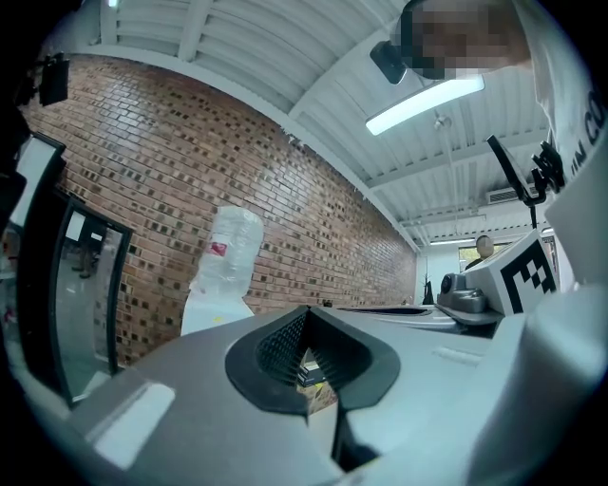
(1) Estimate how far from the lens the spot at (285, 315) is. Report lengths in centimeters. Answer in JSON.
Solution: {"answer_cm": 9}
(2) How much is the distance from the spot at (184, 262) to the spot at (285, 315) (centimeters)? Answer in JSON.
Solution: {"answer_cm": 94}
(3) Quick one: depth of the spot at (352, 284) (centimeters)? Answer in JSON.
Solution: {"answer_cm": 166}
